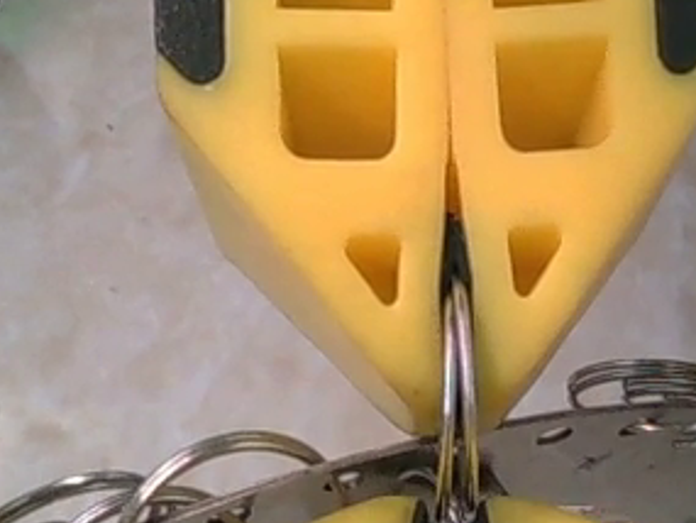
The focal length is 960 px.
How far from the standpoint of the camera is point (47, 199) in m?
0.435

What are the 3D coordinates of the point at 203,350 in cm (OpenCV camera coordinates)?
(-5.7, 3.5, 39.9)

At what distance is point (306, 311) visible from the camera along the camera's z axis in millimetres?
94

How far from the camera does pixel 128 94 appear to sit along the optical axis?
1.540ft

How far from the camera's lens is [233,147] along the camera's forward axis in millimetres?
85

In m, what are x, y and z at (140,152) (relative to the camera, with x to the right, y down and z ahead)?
(-0.095, -0.051, 0.452)

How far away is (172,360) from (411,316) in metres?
0.323

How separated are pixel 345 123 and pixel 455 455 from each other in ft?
0.110

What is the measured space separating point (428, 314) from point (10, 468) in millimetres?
322

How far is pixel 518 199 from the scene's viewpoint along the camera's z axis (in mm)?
85

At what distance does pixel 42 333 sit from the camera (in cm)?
40.0

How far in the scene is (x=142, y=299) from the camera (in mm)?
411

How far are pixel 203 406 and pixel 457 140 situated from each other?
1.034 feet

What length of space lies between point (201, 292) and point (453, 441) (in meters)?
0.332

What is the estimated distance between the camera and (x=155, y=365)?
39.5cm

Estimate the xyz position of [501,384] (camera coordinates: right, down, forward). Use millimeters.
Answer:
(14, 11, 85)

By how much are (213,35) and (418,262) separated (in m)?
0.027

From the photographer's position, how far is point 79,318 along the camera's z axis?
40.4cm

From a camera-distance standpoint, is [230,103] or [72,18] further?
[72,18]
